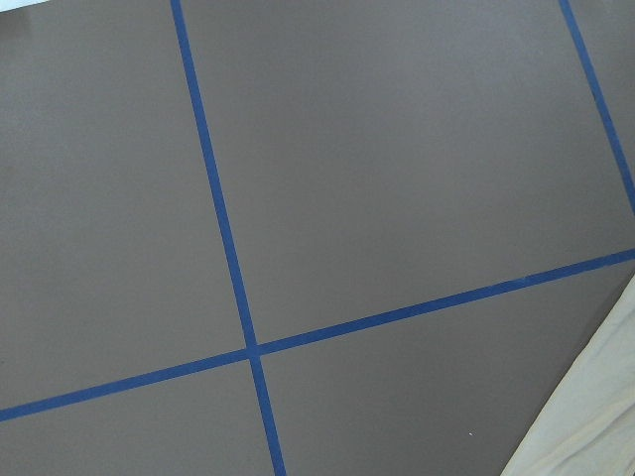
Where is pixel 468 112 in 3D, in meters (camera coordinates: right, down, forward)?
(0.153, -0.130, 0.467)

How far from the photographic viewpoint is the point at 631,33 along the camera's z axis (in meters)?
0.484

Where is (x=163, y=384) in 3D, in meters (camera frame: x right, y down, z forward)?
(-0.143, 0.132, 0.425)

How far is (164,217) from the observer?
0.447 metres

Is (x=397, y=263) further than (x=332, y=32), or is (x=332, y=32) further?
(x=332, y=32)

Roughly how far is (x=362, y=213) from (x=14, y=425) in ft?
1.235

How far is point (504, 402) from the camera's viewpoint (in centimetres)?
42.9

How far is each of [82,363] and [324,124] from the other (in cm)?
32.4

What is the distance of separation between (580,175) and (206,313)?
0.392 m

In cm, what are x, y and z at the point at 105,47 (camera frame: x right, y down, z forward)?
(-21.6, -19.8, 46.9)

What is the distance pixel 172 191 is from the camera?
450 millimetres

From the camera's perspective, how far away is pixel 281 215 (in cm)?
44.9

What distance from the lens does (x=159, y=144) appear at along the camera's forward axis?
457mm

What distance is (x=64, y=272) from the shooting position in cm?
43.8

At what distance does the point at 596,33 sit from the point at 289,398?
19.20 inches

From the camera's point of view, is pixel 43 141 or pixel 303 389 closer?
pixel 303 389

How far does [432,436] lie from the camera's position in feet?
1.391

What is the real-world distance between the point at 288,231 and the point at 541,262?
0.247 meters

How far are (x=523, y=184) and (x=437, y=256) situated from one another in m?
0.114

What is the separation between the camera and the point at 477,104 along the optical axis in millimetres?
468
